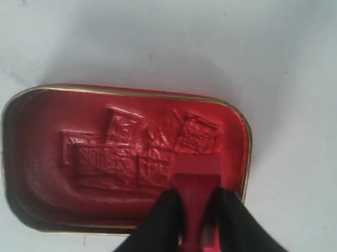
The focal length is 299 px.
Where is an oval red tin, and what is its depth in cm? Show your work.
Pixel: (36, 207)
Opposite edges: (122, 234), (128, 89)
Size in the image = √((128 - 122)² + (234 - 89)²) = 145 px
Actual size ≈ 8.9 cm
Distance = focal length · actual size / size in the image = 299 · 8.9 / 145 = 18.4 cm
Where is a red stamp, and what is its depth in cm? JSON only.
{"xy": [196, 175], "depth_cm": 11.2}
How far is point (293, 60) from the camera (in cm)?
17.9
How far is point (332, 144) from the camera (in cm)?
19.4
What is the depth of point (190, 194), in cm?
10.7
